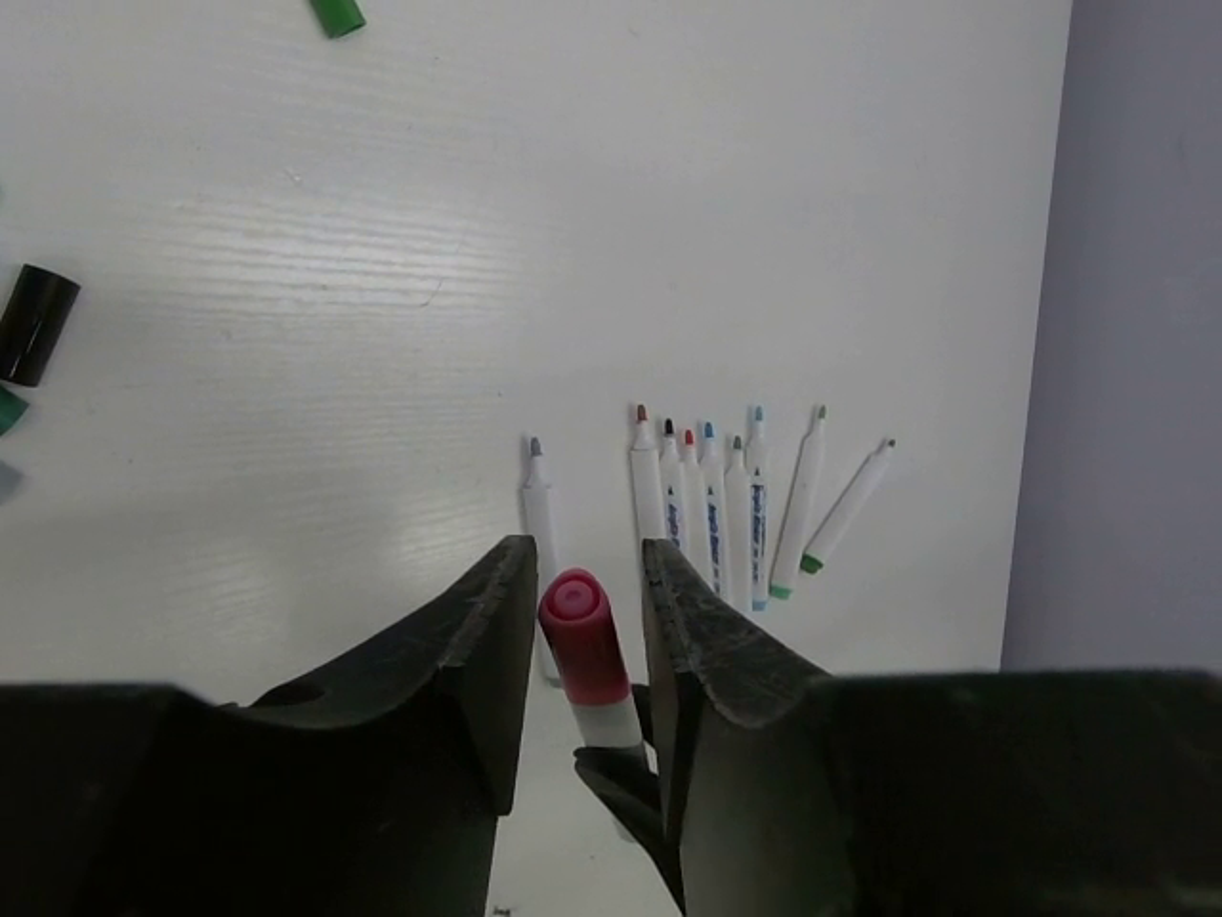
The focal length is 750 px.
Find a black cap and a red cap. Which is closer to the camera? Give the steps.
Black cap: pixel (35, 325), depth ≈ 19.0 cm
Red cap: pixel (583, 631), depth ≈ 12.8 cm
Compare the depths: 12.8 < 19.0
Answer: red cap
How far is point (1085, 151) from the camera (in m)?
0.613
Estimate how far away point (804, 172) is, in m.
0.393
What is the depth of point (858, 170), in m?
0.423
